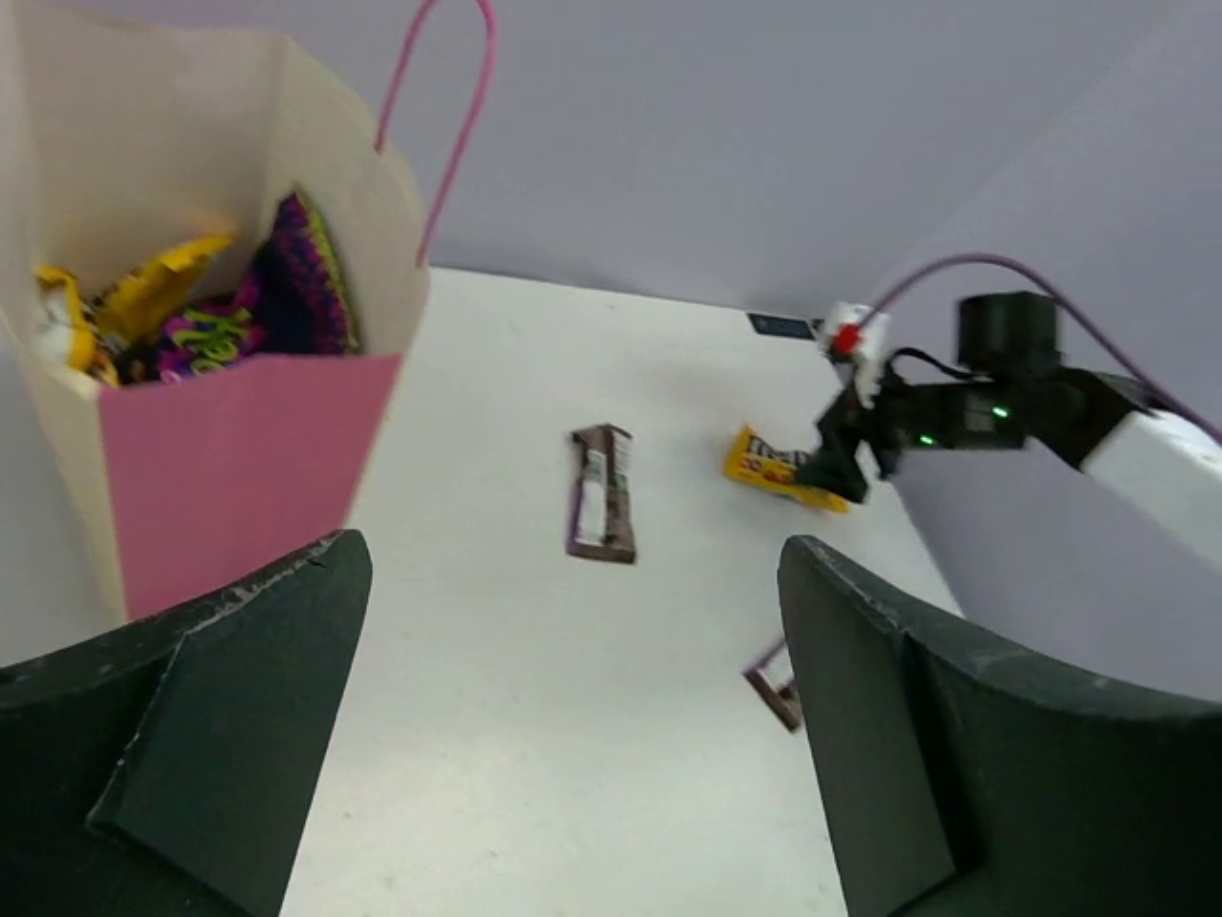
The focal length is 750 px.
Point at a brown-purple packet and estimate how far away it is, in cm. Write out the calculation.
Position in the image: (600, 524)
Edges: (573, 493), (627, 493)
Apparent size = 627 - 573 = 54 px
Actual size ≈ 4.8 cm
Distance = focal length * actual size / apparent size = 750 * 4.8 / 54 = 66.7 cm
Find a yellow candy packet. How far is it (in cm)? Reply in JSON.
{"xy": [134, 310], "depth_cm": 43.0}
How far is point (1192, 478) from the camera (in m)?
0.456
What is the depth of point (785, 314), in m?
0.966
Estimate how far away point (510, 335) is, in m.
0.712
